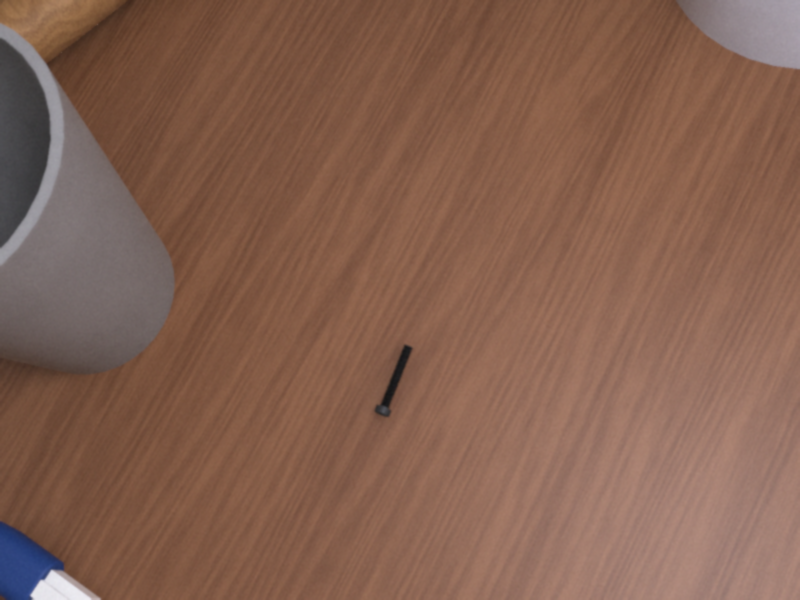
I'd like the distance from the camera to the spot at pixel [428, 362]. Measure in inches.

11.6 inches

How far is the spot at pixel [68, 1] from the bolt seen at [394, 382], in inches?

6.5 inches

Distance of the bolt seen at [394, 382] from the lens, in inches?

11.4 inches

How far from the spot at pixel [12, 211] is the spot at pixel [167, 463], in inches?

3.5 inches

